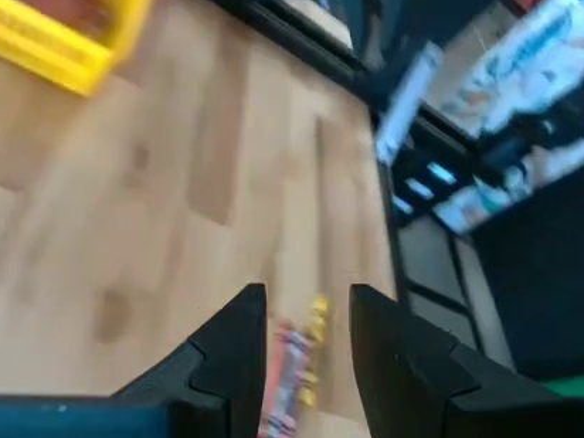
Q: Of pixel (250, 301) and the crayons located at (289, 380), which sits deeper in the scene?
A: crayons located at (289, 380)
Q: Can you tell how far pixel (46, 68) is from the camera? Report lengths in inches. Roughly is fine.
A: 12
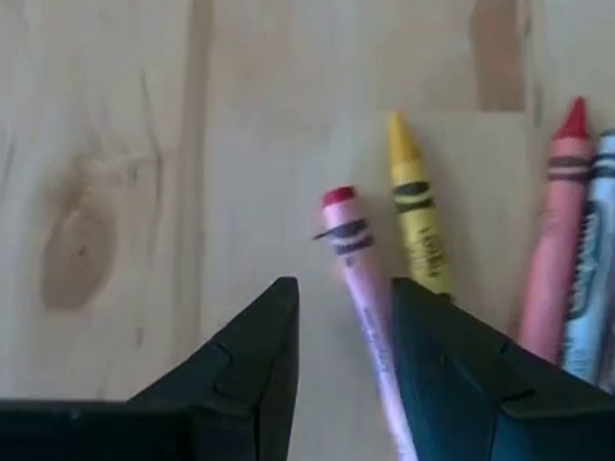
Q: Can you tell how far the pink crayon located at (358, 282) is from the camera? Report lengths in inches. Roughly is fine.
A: 5
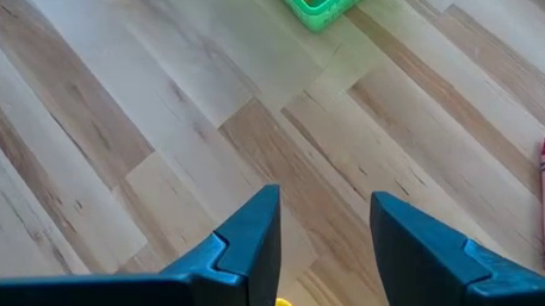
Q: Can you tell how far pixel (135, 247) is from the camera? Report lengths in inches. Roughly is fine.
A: 11
